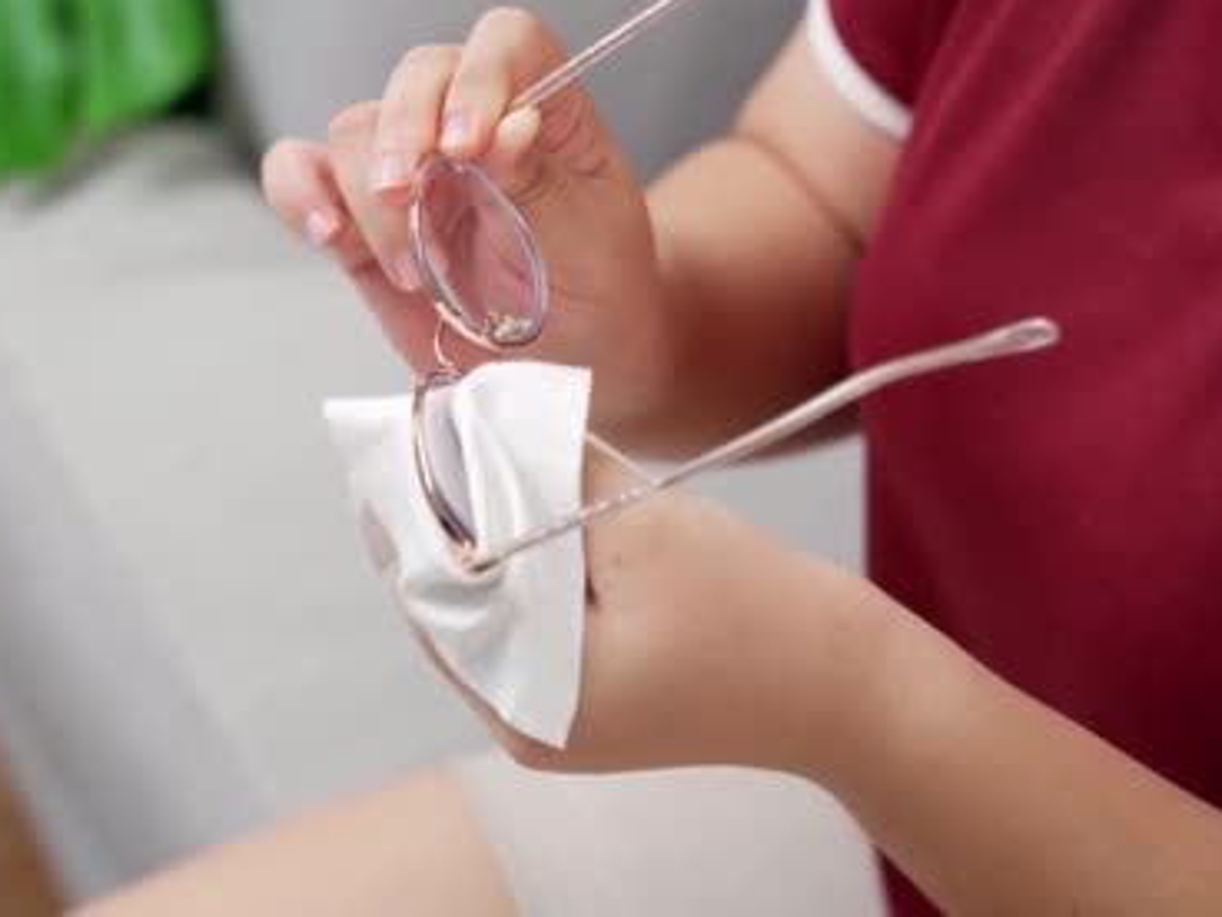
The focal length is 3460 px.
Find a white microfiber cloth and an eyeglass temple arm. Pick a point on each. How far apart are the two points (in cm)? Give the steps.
White microfiber cloth: pixel (503, 506), depth: about 68.7 cm
Eyeglass temple arm: pixel (791, 426), depth: about 68.7 cm
Offset in the image plane: about 5.9 cm
Depth offset = 68.7 - 68.7 = 0.0 cm
Total distance = sqrt(offset in the image plane^2 + depth offset^2) = sqrt(5.9^2 + 0.0^2) = 5.9 cm
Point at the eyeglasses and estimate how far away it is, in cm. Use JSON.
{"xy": [516, 284], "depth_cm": 78.8}
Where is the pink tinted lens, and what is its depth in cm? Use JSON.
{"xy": [479, 254], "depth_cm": 78.6}
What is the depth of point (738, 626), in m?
0.708
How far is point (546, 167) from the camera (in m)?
0.815
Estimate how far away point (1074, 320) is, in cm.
80.2
